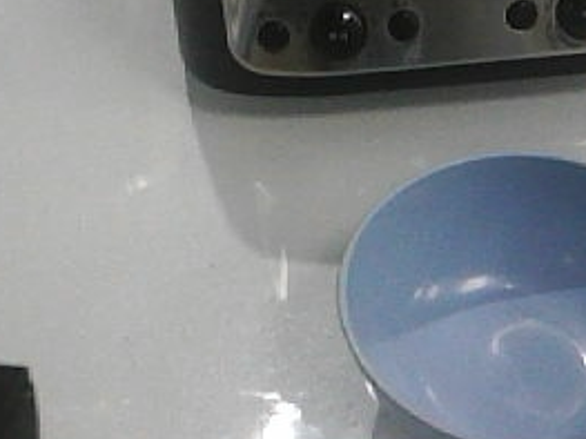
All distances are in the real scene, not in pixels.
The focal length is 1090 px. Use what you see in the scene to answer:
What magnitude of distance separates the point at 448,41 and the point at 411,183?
0.371 ft

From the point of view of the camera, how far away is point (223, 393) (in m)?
0.428

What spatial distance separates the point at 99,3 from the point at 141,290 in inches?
8.34

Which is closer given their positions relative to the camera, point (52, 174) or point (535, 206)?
point (535, 206)

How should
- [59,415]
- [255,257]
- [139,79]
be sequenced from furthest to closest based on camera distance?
[139,79] → [255,257] → [59,415]

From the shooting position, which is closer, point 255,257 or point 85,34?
point 255,257

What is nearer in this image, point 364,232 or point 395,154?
point 364,232

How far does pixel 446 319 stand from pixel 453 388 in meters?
0.028

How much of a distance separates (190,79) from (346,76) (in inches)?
3.53

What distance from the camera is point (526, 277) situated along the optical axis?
0.438 meters

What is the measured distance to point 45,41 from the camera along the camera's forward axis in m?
0.592

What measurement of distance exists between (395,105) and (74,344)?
0.193 metres

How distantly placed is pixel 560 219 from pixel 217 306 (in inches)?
5.72

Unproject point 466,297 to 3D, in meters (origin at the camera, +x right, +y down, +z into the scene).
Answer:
(0.070, 0.031, 0.435)

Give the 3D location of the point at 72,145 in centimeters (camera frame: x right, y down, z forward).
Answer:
(-10.6, -3.6, 53.4)

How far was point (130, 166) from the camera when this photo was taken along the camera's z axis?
1.709 ft

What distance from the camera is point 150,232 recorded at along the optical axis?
490 mm

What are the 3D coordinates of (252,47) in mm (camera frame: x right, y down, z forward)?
(-18, -79, 502)

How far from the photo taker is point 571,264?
0.433m

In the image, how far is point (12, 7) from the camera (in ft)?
2.018

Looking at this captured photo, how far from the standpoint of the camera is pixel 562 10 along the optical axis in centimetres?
49.4

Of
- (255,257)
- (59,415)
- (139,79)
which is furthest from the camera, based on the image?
(139,79)

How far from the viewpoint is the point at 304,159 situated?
514 mm
